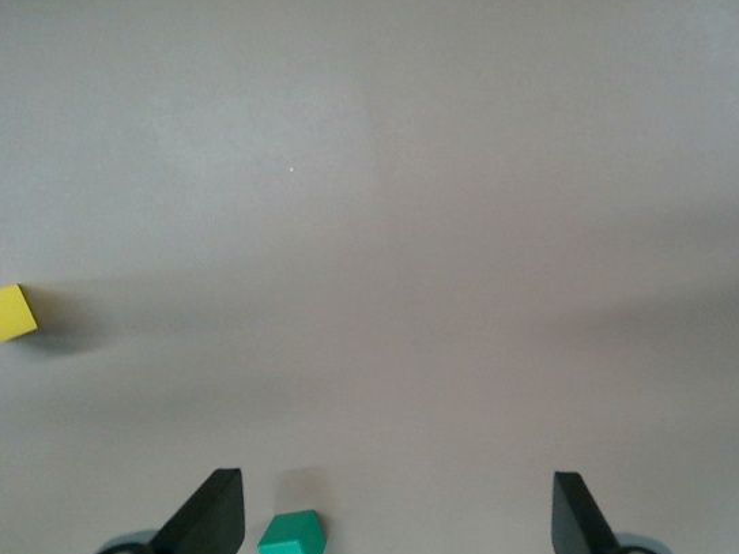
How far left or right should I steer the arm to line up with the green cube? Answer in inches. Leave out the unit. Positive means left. +5.3
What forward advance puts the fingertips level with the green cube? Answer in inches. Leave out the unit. 13.7
